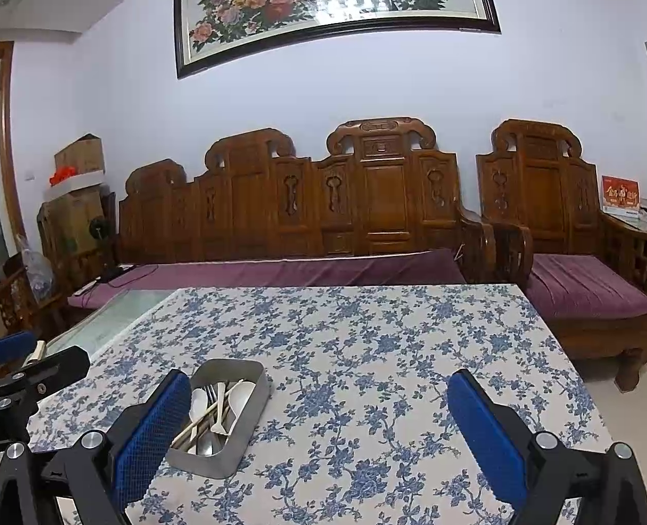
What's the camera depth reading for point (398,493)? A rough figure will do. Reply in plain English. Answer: Its depth is about 0.3m.
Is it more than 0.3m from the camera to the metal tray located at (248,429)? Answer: yep
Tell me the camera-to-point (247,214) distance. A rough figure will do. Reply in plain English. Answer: 1.7m.
